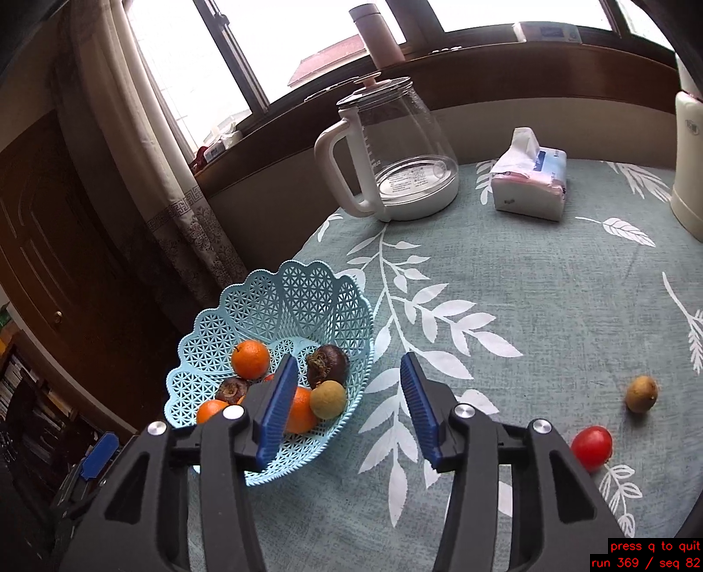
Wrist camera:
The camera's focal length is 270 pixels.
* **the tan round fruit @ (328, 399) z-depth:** 17.6 centimeters
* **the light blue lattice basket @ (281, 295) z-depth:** 28.7 centimeters
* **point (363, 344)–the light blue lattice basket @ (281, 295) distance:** 12.3 centimeters
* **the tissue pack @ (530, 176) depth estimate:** 24.0 centimeters
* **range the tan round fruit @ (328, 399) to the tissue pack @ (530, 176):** 31.0 centimeters
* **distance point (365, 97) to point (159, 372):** 185.5 centimeters
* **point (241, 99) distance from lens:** 68.0 centimeters
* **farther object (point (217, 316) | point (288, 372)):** point (217, 316)
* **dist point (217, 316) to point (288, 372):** 21.5 centimeters
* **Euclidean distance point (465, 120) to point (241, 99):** 70.8 centimeters
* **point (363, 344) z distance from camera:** 20.4 centimeters
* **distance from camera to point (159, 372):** 138.9 centimeters
